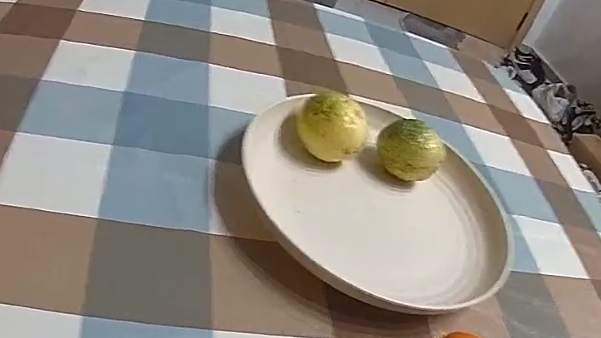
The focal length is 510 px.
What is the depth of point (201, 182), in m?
0.359
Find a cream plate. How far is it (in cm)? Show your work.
Pixel: (415, 247)
Edge pixels: (248, 125), (500, 286)
Apparent span = √((500 − 248)² + (286 − 125)²) = 299 px
True span ≈ 22.2 cm
Distance from the camera = focal length × true span ÷ apparent span = 510 × 22.2 ÷ 299 = 37.9 cm
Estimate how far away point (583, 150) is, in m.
1.605
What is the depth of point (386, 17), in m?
2.325
